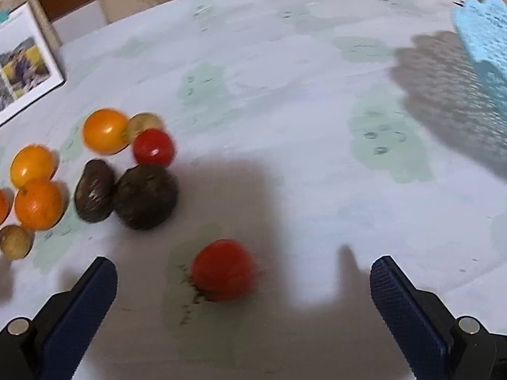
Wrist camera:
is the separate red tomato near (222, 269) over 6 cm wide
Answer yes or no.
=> no
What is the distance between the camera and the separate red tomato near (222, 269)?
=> about 12.2 cm
